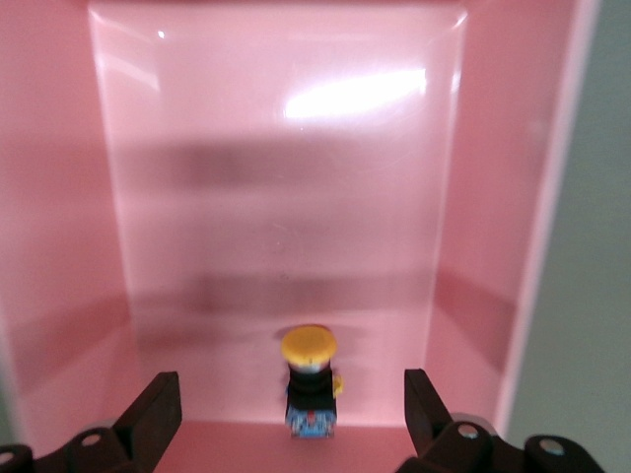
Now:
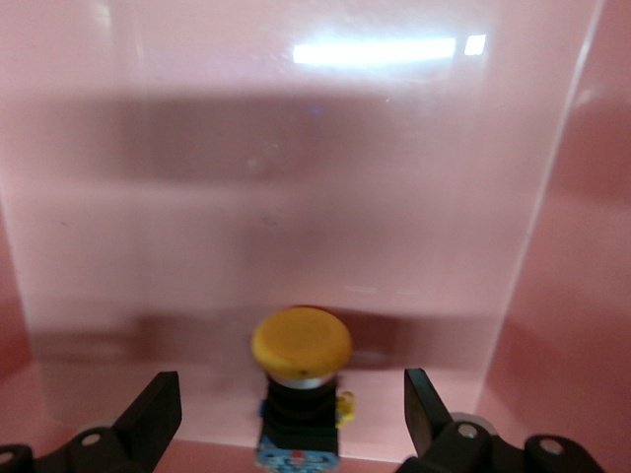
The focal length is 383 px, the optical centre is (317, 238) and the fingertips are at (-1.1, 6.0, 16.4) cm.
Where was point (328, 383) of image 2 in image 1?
[325, 368]
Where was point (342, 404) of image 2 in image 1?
[336, 382]
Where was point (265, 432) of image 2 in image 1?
[292, 401]
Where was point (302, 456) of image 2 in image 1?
[313, 416]
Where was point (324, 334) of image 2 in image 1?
[321, 339]
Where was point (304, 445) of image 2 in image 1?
[315, 407]
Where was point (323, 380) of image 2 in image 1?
[322, 367]
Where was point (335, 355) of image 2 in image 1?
[328, 350]
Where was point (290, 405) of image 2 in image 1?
[303, 383]
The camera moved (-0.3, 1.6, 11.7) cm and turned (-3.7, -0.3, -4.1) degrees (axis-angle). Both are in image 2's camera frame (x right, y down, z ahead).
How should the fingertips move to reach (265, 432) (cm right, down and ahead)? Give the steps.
Same point in image 1: (292, 401)
Lens distortion: small
With the camera's turn undone = (292, 401) rotated by (3.7, 0.3, 4.1) degrees = (284, 370)
Shift in y = 370 - 432 = -62 px
Pixels from centre = 370 - 238 = 132 px
Depth = (focal length * move down - pixels from centre * move ahead) / shift = (383 * 1.6 - 132 * 11.7) / (-62) = (612.8 - 1544.4) / (-62) = -931.6 / (-62) = 15.0 cm
Right of the camera = (x - centre x) * depth / focal length = (265 - 317) * 15.0 / 383 = -2.0 cm
Down from the camera = (y - centre y) * depth / focal length = (432 - 238) * 15.0 / 383 = 7.6 cm
Offset = (right, down, depth) - fingertips = (-2.0, 7.6, 15.0) - (-1.1, 6.0, 16.4) = (-0.9, 1.6, -1.4) cm
Between the fingers? maybe
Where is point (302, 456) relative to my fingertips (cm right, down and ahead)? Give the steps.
Same point in image 1: (313, 416)
Lens distortion: small
With the camera's turn undone = (313, 416) rotated by (3.7, 0.3, 4.1) degrees = (304, 386)
Shift in y = 386 - 456 = -70 px
Pixels from centre = 386 - 238 = 148 px
Depth = (focal length * move down - pixels from centre * move ahead) / shift = (383 * 1.6 - 148 * 11.7) / (-70) = (612.8 - 1731.6) / (-70) = -1118.8 / (-70) = 16.0 cm
Right of the camera = (x - centre x) * depth / focal length = (302 - 317) * 16.0 / 383 = -0.6 cm
Down from the camera = (y - centre y) * depth / focal length = (456 - 238) * 16.0 / 383 = 9.1 cm
Offset = (right, down, depth) - fingertips = (-0.6, 9.1, 16.0) - (-1.1, 6.0, 16.4) = (0.5, 3.1, -0.4) cm
Between the fingers? no
